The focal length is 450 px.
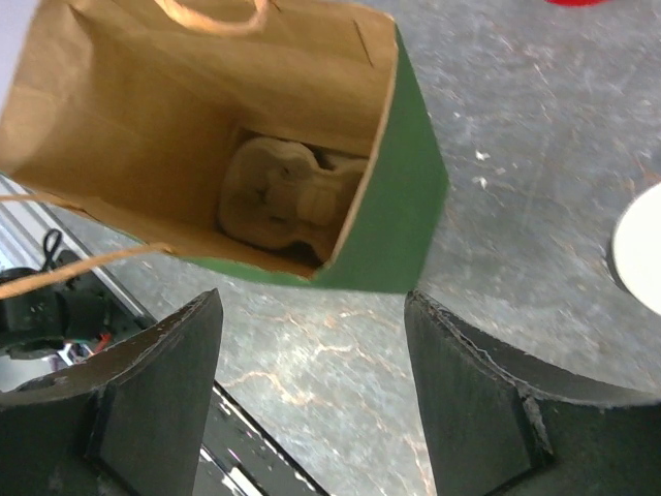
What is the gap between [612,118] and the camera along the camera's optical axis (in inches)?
15.16

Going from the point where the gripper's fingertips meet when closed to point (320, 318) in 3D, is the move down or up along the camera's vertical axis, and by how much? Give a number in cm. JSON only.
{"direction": "down", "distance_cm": 5.5}

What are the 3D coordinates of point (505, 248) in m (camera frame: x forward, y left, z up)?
(0.405, -0.157, 0.000)

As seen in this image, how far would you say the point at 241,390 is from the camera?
47.9 cm

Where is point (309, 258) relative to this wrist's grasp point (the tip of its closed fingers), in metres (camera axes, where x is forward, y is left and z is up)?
(0.278, 0.014, 0.007)

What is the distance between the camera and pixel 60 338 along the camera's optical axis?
17.61 inches

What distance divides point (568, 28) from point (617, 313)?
0.253 metres

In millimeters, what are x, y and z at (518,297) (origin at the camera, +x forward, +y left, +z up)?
(397, -166, -43)

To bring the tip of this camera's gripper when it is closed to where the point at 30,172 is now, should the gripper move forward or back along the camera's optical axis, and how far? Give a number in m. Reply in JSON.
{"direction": "forward", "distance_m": 0.112}

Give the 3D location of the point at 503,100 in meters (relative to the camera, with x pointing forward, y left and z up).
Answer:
(0.416, -0.159, 0.136)

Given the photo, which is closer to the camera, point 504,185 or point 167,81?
point 167,81

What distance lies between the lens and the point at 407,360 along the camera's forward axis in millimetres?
424

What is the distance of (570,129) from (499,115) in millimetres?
61

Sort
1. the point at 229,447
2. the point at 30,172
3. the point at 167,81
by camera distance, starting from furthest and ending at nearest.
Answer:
the point at 229,447
the point at 167,81
the point at 30,172

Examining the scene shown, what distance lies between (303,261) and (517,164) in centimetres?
21.6

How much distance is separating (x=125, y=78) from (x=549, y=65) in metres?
0.357

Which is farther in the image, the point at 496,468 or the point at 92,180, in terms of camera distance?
the point at 92,180

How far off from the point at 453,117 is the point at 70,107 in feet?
1.060

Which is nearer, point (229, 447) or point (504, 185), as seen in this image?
point (504, 185)

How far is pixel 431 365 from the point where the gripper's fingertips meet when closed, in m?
0.049

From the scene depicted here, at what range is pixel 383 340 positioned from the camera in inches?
17.06

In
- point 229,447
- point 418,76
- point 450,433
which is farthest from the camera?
point 229,447

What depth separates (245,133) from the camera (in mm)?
455

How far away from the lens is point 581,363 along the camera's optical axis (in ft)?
1.238

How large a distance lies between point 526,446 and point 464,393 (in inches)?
1.03

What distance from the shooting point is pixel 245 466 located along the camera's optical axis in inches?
18.50

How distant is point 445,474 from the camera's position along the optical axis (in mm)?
104
